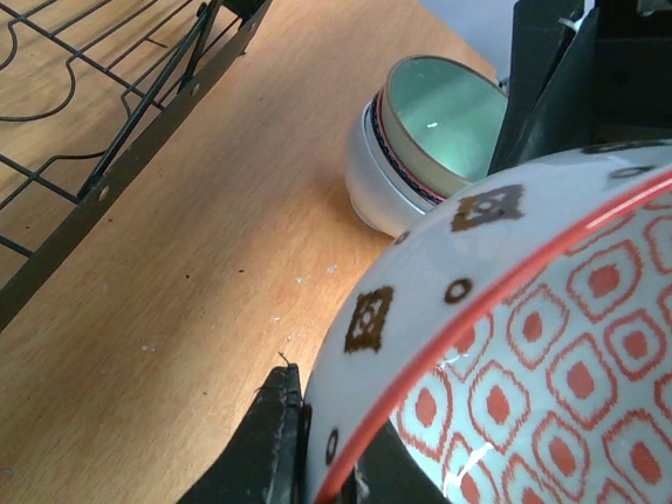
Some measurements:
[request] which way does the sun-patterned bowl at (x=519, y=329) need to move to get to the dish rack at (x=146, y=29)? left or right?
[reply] left
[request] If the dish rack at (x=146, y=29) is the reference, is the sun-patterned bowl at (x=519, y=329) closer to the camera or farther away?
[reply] closer
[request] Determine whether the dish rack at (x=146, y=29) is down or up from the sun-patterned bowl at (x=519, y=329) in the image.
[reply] up
